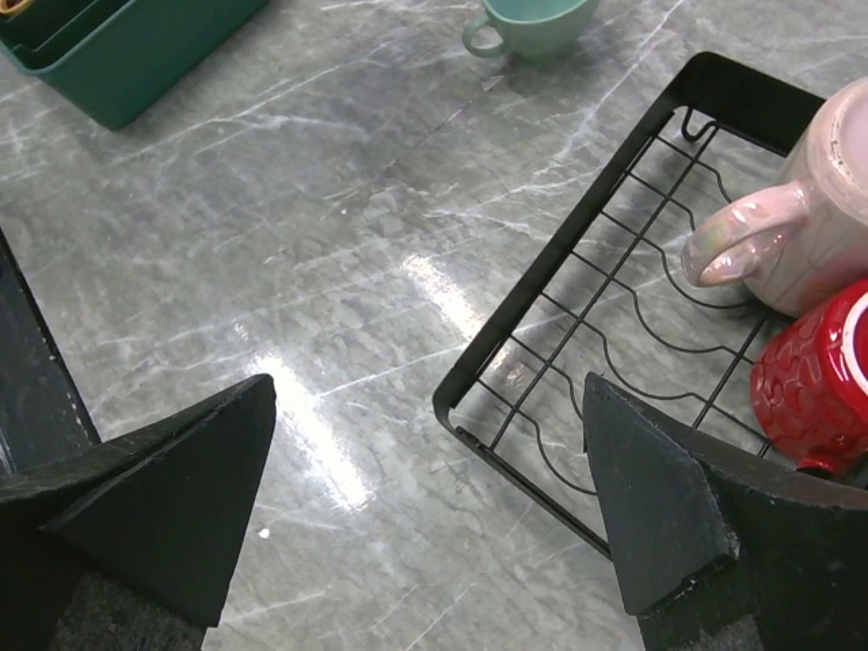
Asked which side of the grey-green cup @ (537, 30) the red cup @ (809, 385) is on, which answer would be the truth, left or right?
right

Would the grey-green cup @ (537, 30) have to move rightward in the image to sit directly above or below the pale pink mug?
yes

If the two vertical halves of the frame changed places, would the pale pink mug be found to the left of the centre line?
yes

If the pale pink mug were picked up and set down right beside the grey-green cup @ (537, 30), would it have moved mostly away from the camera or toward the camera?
away from the camera

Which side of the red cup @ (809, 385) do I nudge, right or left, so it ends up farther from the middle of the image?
left

